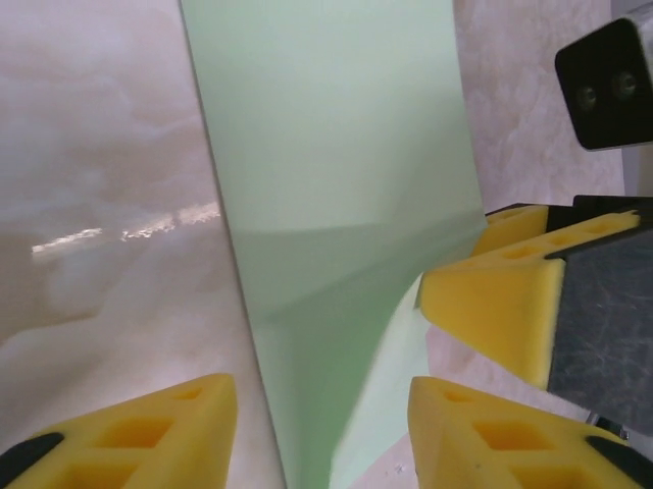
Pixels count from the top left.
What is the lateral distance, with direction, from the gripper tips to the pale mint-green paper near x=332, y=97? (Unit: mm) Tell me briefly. From here, 3 millimetres to the right.
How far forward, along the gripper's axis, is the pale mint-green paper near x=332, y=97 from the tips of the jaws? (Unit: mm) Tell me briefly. 99 millimetres.
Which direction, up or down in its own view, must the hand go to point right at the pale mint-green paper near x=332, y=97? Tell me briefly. Up, toward the pale mint-green paper near x=332, y=97.
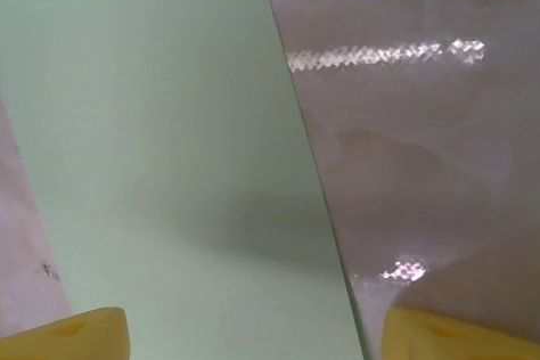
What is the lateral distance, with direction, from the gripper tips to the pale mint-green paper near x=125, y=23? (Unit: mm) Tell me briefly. From here, 31 millimetres to the left.
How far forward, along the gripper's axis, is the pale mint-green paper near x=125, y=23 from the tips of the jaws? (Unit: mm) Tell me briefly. 42 millimetres.
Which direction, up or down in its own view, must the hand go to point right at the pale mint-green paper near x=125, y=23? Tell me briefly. Up, toward the pale mint-green paper near x=125, y=23.
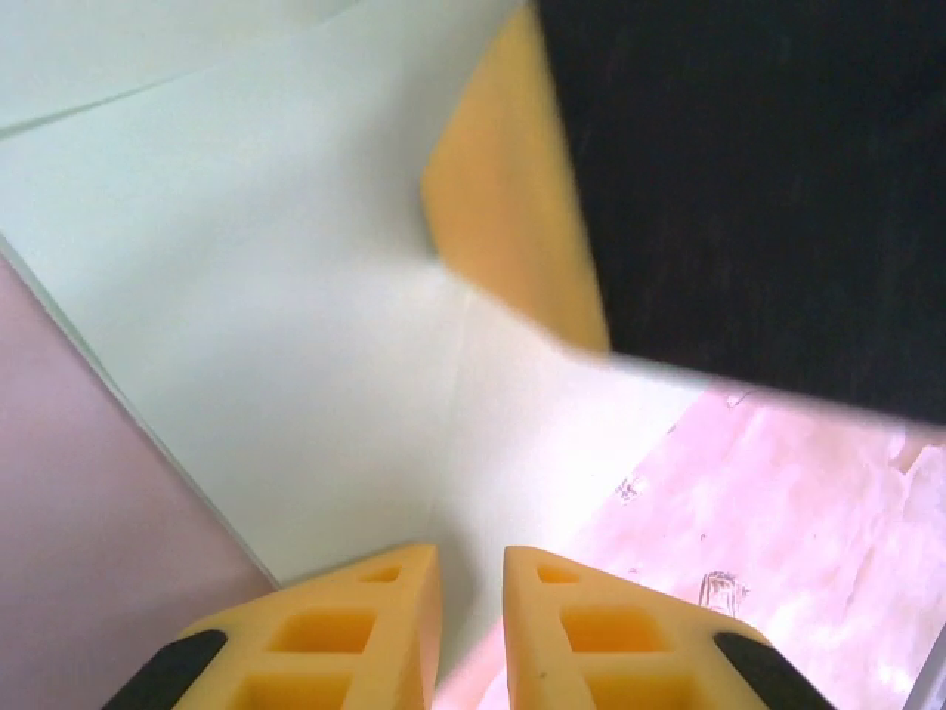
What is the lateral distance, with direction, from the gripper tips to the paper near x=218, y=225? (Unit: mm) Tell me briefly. From here, 33 millimetres to the left.
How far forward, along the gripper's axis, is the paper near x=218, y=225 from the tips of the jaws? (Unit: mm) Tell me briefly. 6 millimetres.
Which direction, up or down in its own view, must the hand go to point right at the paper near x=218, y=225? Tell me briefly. Up, toward the paper near x=218, y=225.
